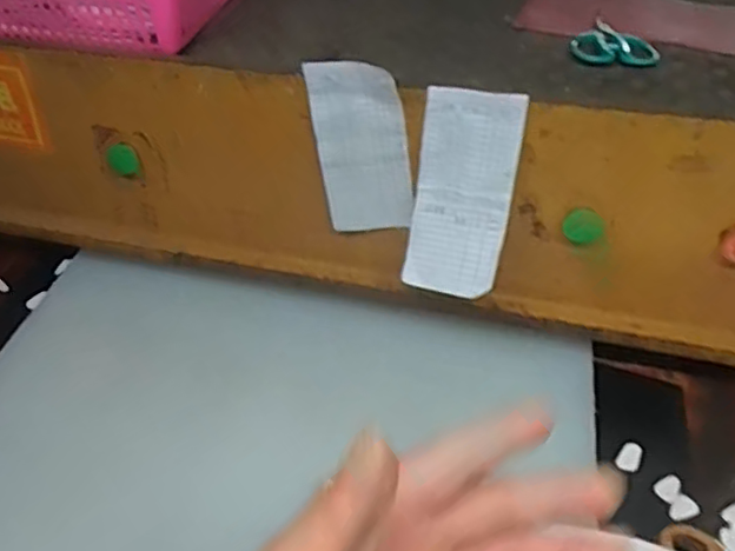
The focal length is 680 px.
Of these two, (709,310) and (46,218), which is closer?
(709,310)

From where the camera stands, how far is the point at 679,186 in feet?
2.25

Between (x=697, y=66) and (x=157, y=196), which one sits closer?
(x=697, y=66)

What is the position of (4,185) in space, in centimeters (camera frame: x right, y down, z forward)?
(-50.6, -12.5, 89.9)

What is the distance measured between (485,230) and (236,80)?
0.985 feet

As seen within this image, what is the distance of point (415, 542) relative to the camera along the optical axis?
0.29m

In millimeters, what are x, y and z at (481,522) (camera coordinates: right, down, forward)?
(47, 103, 306)

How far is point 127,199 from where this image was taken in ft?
2.81

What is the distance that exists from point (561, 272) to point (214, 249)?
425 mm

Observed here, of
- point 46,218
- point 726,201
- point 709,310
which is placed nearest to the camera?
point 726,201

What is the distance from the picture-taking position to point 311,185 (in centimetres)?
79.2

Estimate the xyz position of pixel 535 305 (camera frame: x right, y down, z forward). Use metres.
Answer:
(0.189, 0.032, 0.813)

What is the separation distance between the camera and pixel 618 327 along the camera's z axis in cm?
80.5

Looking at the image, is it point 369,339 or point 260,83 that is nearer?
point 260,83

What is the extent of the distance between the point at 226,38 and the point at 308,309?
1.111 ft

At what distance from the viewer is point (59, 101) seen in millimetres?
766

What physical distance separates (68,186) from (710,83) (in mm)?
764

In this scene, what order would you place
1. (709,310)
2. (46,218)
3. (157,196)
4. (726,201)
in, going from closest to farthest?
(726,201), (709,310), (157,196), (46,218)

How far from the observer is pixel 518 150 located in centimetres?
67.4

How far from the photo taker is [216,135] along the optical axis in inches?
29.74

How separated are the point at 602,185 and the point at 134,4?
52.3 cm

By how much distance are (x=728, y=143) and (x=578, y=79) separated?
0.502 feet

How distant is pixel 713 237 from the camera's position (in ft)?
2.34
